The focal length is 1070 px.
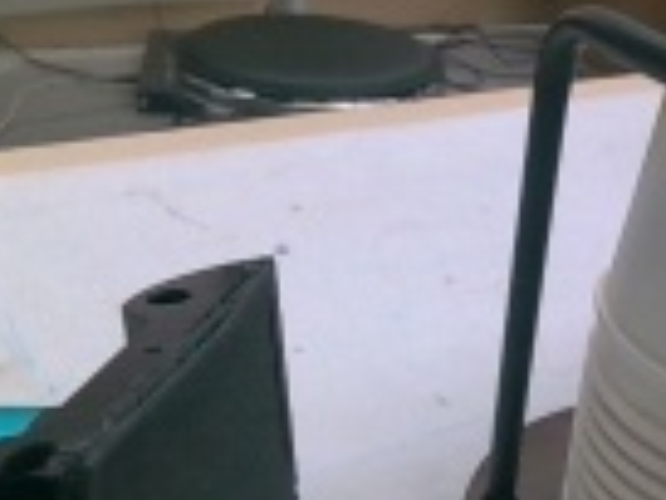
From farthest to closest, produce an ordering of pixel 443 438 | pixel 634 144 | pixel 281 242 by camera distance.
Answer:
pixel 634 144 > pixel 281 242 > pixel 443 438

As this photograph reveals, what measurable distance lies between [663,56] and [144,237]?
255 mm

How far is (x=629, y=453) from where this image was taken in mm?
194

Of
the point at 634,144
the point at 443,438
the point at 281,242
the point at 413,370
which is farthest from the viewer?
the point at 634,144

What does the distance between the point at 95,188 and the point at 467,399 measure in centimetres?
17.9

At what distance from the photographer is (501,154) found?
461 millimetres

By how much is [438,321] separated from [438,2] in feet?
8.640

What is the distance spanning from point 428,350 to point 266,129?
0.227 metres

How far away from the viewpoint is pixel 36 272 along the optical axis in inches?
14.07

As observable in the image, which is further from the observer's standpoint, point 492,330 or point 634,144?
point 634,144

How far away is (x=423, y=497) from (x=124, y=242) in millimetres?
161

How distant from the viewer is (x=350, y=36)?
1.358 metres

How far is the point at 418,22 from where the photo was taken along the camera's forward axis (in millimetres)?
2866

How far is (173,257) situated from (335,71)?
35.21 inches

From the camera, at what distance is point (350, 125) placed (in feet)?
1.662

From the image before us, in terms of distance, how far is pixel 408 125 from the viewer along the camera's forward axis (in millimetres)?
490

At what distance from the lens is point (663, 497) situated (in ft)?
0.621

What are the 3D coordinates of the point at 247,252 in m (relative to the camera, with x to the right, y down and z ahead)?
(-0.027, 0.001, 0.373)

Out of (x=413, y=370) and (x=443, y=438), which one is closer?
(x=443, y=438)

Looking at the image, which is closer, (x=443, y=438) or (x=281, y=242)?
(x=443, y=438)

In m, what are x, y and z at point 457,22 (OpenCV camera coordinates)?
(0.342, -0.614, 2.907)

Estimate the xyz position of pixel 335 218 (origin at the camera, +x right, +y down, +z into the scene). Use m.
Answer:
(0.002, -0.011, 0.398)

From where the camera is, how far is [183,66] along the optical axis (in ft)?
4.123
